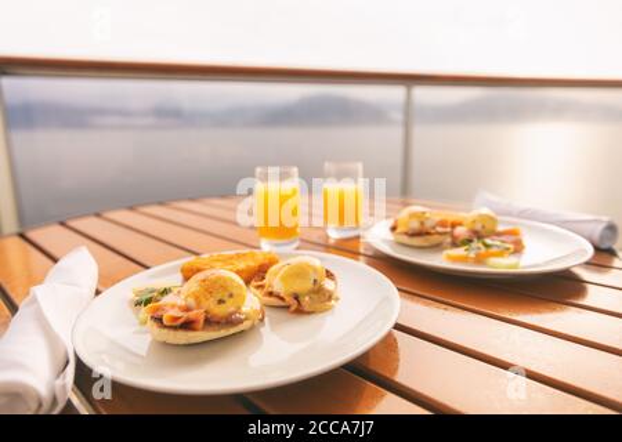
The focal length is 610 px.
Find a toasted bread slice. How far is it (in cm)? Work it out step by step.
Pixel: (206, 329)
Opposite edges: (152, 337), (263, 315)
Span in the image = √((263 − 152)² + (337 − 315)²) = 113 px
Physical span ≈ 8.8 cm
Distance = focal length × physical span ÷ span in the image = 610 × 8.8 ÷ 113 = 47.5 cm
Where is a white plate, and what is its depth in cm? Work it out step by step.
Pixel: (239, 351)
Opposite edges: (79, 354), (394, 321)
Span in the image = √((394 − 79)² + (354 − 321)²) = 317 px
Physical span ≈ 24.9 cm
Distance = focal length × physical span ÷ span in the image = 610 × 24.9 ÷ 317 = 47.9 cm
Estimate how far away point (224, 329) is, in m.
0.478
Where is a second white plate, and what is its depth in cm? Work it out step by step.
Pixel: (532, 258)
Opposite edges: (364, 236), (593, 250)
Span in the image = √((593 − 364)² + (250 − 236)²) = 229 px
Physical span ≈ 25.7 cm
Distance = focal length × physical span ÷ span in the image = 610 × 25.7 ÷ 229 = 68.5 cm
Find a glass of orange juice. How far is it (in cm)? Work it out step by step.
Pixel: (277, 206)
Opposite edges: (275, 166), (279, 249)
Span in the image = √((279 − 275)² + (249 − 166)²) = 83 px
Physical span ≈ 11.0 cm
Distance = focal length × physical span ÷ span in the image = 610 × 11.0 ÷ 83 = 80.8 cm
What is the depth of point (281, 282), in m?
0.540
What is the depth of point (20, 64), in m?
0.919
